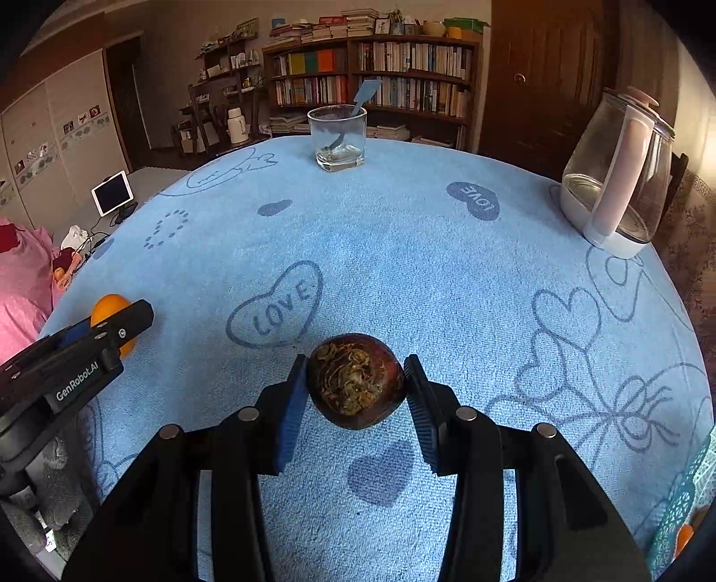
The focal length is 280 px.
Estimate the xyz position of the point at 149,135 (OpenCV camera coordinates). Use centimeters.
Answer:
(-355.0, -270.5, 314.0)

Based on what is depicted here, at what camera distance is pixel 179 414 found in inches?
5.09

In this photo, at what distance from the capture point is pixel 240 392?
142mm

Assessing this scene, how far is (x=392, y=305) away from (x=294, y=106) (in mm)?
2239

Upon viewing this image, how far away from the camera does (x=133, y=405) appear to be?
0.419 feet

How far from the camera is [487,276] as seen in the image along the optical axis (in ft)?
0.631

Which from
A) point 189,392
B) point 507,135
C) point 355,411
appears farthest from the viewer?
point 507,135

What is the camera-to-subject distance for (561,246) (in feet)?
0.709

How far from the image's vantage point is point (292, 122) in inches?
72.85

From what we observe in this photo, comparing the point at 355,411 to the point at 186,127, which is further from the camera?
the point at 186,127

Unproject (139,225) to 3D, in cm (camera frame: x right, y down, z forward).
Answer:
(-26.5, -8.3, 25.3)

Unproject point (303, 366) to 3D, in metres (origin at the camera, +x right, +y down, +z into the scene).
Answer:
(-0.021, 0.029, 0.106)

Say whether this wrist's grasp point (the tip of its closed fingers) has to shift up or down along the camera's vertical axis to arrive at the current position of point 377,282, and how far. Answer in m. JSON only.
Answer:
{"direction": "up", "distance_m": 0.044}

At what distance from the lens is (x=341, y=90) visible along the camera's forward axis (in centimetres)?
155.2

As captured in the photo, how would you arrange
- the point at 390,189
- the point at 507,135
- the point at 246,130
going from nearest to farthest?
the point at 390,189
the point at 507,135
the point at 246,130

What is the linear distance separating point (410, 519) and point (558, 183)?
454 mm

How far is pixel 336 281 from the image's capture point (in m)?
0.195

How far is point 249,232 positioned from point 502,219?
0.246 metres

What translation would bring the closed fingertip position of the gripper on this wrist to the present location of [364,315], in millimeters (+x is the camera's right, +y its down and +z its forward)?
(5, -22, 46)

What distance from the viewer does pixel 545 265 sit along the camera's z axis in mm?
199

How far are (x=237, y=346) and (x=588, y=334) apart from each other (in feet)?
0.825

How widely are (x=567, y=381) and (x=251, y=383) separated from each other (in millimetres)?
198

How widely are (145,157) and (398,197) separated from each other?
514.1 cm

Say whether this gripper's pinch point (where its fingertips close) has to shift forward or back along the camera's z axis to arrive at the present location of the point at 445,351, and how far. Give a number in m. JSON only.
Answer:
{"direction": "forward", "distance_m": 0.027}

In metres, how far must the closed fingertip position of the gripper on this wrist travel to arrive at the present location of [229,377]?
0.080

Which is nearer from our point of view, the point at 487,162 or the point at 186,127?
the point at 487,162

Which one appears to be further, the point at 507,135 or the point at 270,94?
the point at 270,94
